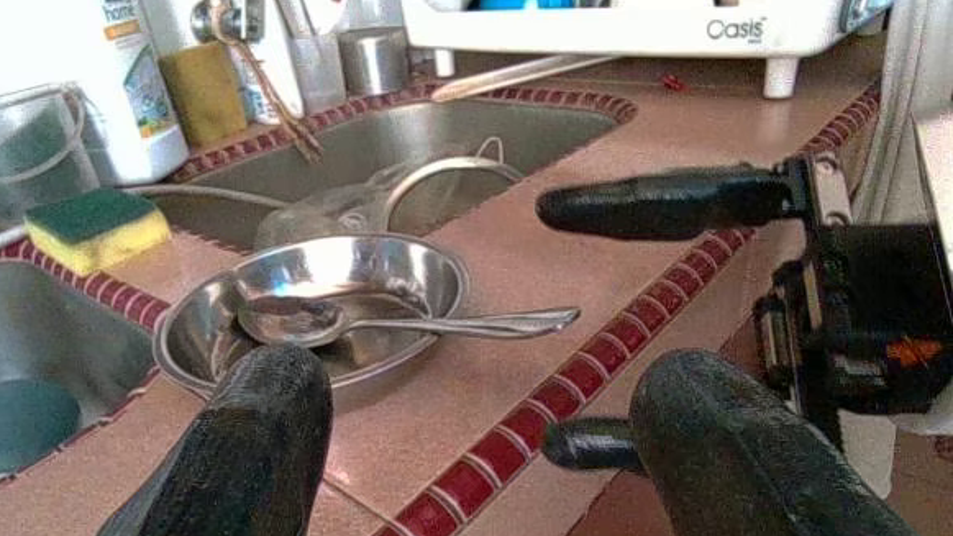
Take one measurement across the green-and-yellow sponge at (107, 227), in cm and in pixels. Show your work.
Real span ≈ 9.6 cm
Endpoints: (37, 247), (162, 213)
Span in pixels = √((162 − 37)² + (247 − 213)²) = 130 px
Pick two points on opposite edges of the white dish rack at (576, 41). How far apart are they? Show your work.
Real span ≈ 44.6 cm
Endpoints: (418, 46), (843, 33)
Span in pixels = √((843 − 418)² + (46 − 33)²) = 425 px
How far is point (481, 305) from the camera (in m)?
0.34
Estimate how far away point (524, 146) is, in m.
0.74
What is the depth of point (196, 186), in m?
0.63
